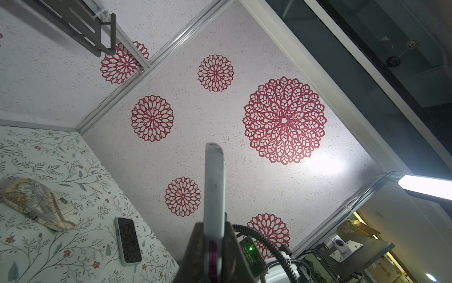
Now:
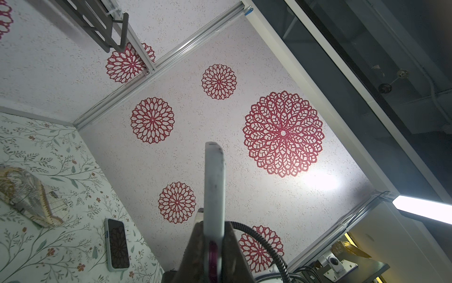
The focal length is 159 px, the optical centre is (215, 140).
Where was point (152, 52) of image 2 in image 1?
[145, 49]
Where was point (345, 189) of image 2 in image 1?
[350, 172]
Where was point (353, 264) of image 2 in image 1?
[358, 245]
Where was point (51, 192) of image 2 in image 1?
[60, 198]
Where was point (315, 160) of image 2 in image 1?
[318, 146]
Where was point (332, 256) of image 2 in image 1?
[338, 238]
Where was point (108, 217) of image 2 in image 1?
[117, 216]
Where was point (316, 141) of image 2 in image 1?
[318, 126]
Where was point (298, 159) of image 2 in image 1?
[300, 146]
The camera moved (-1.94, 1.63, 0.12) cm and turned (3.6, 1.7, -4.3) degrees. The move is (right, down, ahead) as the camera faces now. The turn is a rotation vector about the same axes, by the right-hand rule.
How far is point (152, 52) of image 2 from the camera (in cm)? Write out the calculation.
Same point in image 1: (145, 49)
Lens distortion: small, but non-square pixels can throw off triangulation
Depth by eye ≈ 66.1 cm
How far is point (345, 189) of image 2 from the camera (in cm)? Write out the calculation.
Same point in image 1: (350, 172)
Lens distortion: small
Corrected for the turn = (350, 172) rotated by (-3.6, -1.7, 4.3) degrees = (341, 191)
Shift in x = 341 − 345 = -4 px, too small to triangulate
Depth by eye ≈ 73.4 cm
